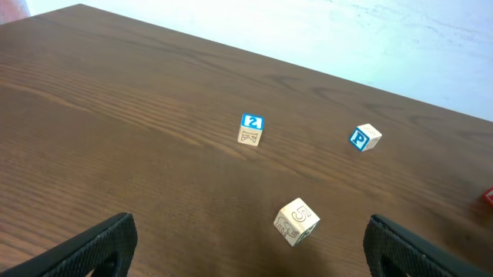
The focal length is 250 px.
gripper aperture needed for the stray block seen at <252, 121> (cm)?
Best guess: 2.8 centimeters.
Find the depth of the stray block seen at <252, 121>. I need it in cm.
33.5 centimeters or so.
